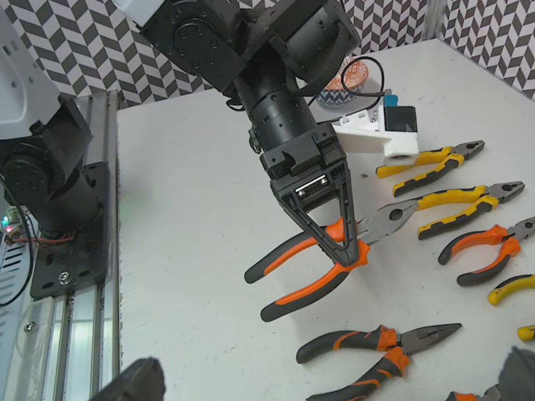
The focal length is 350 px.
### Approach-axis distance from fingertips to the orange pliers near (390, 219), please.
approximately 21.3 cm

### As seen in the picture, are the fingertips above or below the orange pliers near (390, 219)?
below

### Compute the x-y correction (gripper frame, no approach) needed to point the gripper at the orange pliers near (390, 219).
right 7.6 cm, down 10.1 cm

